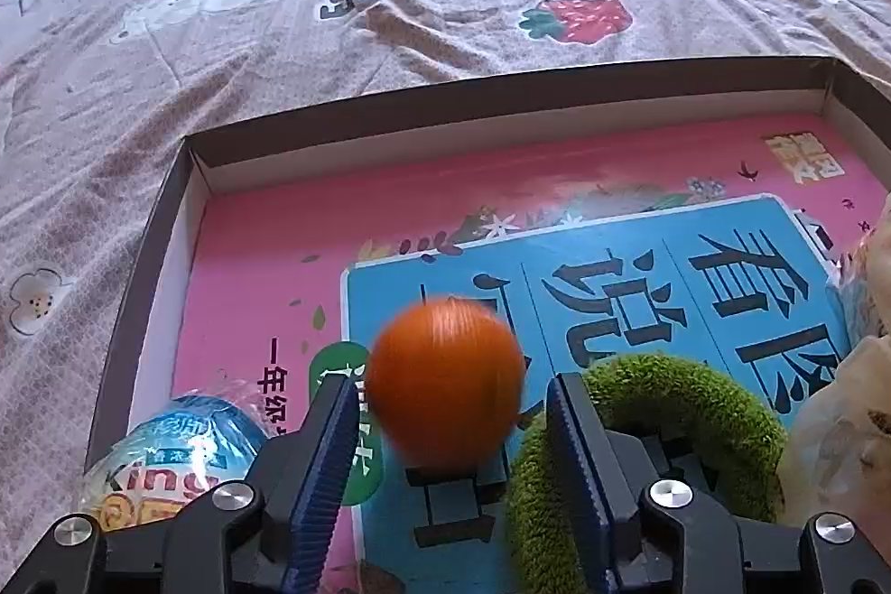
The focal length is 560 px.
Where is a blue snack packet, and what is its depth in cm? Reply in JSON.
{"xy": [179, 450], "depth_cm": 9.4}
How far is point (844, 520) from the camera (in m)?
0.062
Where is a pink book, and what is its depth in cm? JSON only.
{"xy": [269, 278], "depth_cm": 18.5}
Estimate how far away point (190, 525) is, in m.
0.064
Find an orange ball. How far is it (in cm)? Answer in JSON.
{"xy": [445, 382], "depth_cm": 10.7}
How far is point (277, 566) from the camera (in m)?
0.063
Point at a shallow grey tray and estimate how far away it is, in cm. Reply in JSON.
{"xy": [504, 88], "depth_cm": 21.3}
